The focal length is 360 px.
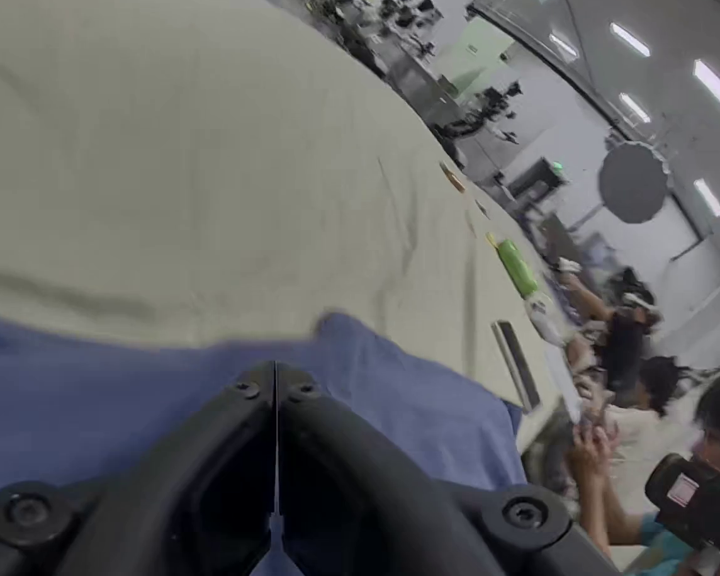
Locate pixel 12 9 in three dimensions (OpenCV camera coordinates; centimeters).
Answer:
(-26.7, -20.8, 11.9)

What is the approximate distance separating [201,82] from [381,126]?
0.47m

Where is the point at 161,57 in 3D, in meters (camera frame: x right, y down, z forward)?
(-0.181, -0.213, 0.247)

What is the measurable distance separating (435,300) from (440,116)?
5630mm

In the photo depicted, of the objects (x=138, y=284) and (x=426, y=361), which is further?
(x=426, y=361)

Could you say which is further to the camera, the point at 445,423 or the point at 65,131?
the point at 445,423

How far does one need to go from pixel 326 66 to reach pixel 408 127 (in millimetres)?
332

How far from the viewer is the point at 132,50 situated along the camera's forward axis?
0.22 metres

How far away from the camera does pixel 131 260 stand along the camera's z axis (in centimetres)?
15.1

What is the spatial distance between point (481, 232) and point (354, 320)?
668 millimetres

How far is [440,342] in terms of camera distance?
37.4 centimetres

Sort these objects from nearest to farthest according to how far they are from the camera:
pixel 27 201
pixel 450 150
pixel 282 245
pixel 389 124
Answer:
1. pixel 27 201
2. pixel 282 245
3. pixel 389 124
4. pixel 450 150

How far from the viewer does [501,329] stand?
0.55 metres

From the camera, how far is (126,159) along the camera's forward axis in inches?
6.78

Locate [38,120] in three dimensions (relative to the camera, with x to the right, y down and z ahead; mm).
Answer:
(-180, -87, 127)

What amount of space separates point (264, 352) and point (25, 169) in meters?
0.16

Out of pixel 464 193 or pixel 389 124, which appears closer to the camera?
pixel 389 124

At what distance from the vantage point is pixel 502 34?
4.49 meters

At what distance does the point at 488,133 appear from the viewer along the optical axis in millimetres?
4694

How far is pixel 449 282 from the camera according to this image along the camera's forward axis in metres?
0.48

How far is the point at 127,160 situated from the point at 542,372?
2.386 ft

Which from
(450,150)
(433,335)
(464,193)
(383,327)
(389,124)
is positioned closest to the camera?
(383,327)

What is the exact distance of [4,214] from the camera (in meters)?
0.10
